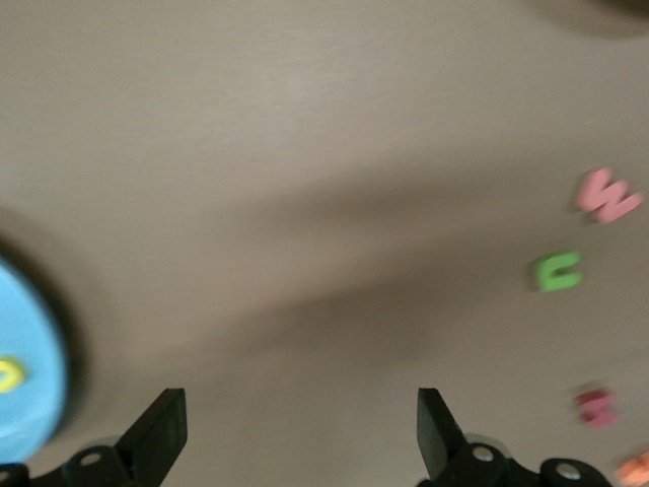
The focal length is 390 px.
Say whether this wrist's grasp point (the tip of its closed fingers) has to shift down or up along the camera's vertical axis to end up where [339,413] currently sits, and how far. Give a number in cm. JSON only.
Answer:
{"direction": "down", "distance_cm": 6.2}

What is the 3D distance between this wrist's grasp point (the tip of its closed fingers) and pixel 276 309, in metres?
0.113

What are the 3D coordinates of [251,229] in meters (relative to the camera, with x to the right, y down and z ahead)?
(-0.050, -0.012, 0.258)

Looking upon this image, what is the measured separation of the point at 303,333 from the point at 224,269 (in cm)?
7.1

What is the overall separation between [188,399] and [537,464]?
275 mm

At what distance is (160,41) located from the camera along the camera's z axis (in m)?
0.229

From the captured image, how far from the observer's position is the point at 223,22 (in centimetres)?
22.6

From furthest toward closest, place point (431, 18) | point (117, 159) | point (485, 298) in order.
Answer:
point (485, 298) > point (117, 159) > point (431, 18)

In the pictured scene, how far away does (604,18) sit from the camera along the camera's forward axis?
8.78 inches

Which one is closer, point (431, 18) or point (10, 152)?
point (431, 18)

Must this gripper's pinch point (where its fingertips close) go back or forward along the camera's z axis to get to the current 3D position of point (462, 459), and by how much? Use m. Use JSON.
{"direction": "back", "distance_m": 0.061}

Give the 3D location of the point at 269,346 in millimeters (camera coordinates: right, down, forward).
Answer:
(-42, 70, 281)

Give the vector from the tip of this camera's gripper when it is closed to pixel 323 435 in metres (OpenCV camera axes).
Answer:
(0.008, 0.082, 0.135)

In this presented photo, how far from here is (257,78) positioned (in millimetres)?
234

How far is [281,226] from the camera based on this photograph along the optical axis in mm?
258

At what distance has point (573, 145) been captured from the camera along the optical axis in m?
0.241

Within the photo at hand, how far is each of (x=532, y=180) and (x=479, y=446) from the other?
19.2 cm

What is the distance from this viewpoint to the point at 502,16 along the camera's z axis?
0.733ft

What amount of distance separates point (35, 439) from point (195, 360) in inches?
4.87

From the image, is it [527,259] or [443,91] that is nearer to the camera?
[443,91]

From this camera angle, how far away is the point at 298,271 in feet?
0.870

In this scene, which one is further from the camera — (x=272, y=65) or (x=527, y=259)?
(x=527, y=259)

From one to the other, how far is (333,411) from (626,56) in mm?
297

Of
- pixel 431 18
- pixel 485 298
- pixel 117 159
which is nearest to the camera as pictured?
pixel 431 18

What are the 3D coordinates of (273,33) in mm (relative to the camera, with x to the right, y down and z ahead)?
(-32, -124, 227)

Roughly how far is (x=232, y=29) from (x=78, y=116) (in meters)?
0.110

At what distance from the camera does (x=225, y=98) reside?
237 mm
